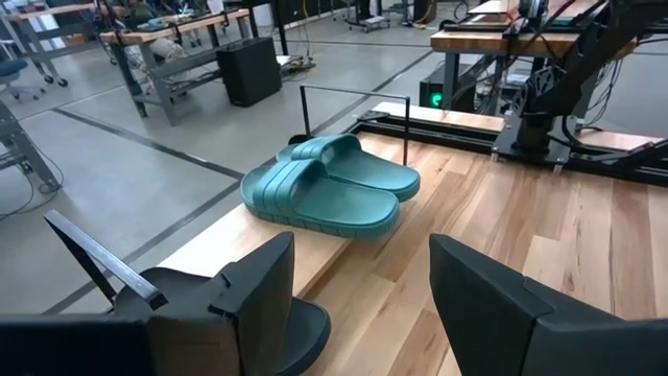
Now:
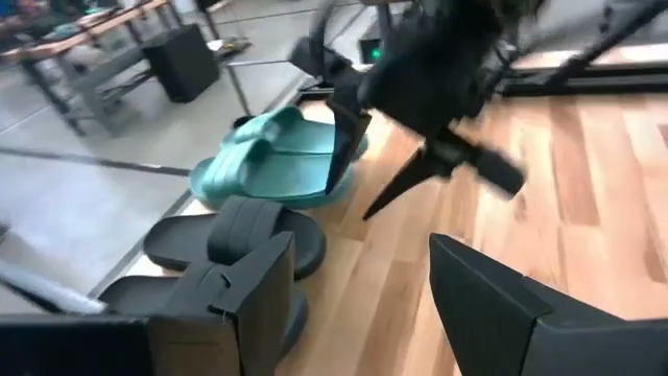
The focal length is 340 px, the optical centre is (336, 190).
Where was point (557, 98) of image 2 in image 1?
[624, 183]
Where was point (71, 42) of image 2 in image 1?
[158, 34]
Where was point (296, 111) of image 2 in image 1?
[356, 140]
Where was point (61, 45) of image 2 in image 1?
[149, 35]
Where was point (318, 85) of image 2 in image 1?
[377, 119]
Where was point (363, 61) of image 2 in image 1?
[422, 102]
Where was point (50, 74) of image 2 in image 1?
[133, 59]
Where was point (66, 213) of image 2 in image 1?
[114, 185]
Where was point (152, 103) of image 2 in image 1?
[213, 102]
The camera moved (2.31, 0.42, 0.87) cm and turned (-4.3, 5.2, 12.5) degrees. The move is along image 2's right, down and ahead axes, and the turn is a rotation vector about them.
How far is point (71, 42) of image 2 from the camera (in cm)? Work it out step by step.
Match in image 1: (158, 34)
Lens distortion: small
Corrected for the turn = (158, 34) rotated by (4.3, -5.2, -12.5) degrees = (73, 42)
Shift in x = 73 - 71 = 2 px, too small to triangulate
Depth by eye ≈ 276.6 cm
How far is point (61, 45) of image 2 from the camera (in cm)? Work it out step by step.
Match in image 1: (149, 35)
Lens distortion: small
Corrected for the turn = (149, 35) rotated by (4.3, -5.2, -12.5) degrees = (63, 45)
Shift in x = 63 - 61 = 2 px, too small to triangulate
Depth by eye ≈ 271.7 cm
